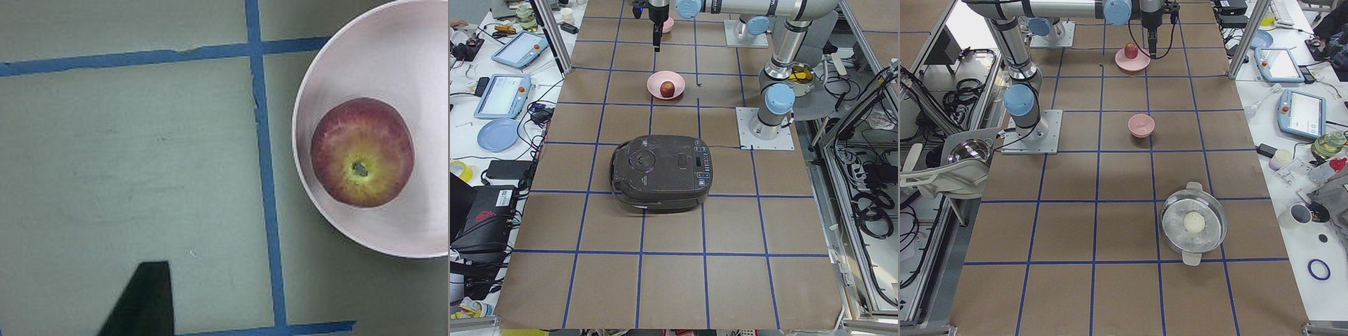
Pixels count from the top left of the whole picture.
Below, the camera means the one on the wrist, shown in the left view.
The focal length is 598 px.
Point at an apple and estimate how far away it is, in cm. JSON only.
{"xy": [361, 152], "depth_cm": 39.4}
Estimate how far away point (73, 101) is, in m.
0.46
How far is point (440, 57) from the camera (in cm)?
45.2
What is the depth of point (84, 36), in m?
0.45
